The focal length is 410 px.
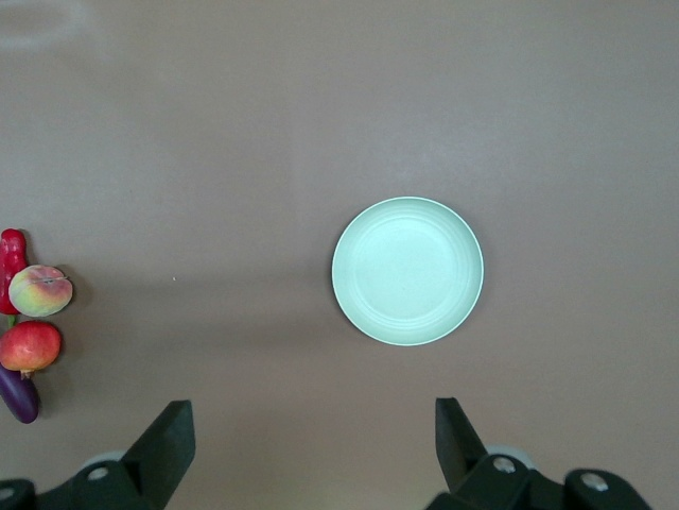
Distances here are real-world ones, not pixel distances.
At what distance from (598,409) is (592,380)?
0.050 m

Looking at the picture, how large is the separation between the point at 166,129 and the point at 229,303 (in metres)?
0.291

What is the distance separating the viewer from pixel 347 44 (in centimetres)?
60.6

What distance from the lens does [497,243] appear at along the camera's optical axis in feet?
2.058

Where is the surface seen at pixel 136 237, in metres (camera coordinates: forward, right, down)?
(0.660, -0.333, -0.031)

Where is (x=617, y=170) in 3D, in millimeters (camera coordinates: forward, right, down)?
(604, 410, -128)

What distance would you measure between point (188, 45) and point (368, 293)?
46.9 cm

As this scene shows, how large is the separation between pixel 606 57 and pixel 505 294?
1.220 feet

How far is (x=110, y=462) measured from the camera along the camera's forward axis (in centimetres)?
10.8

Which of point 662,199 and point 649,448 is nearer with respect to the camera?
point 662,199

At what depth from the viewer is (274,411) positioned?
0.681 m

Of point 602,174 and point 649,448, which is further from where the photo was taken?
point 649,448

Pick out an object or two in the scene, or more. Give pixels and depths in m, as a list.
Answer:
- pale green plate (407, 271): 0.634 m

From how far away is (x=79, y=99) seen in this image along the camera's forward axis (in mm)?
639

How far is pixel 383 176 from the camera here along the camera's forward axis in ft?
2.053

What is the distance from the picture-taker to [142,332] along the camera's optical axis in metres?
0.679

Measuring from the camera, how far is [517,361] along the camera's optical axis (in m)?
0.647
